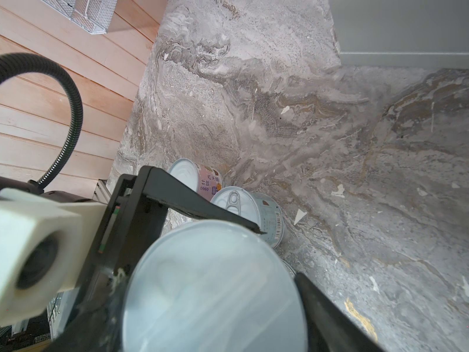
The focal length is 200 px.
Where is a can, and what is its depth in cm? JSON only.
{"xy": [256, 207], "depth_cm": 20.4}
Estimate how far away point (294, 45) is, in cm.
27.3
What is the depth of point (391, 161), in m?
0.19
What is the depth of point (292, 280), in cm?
8.1
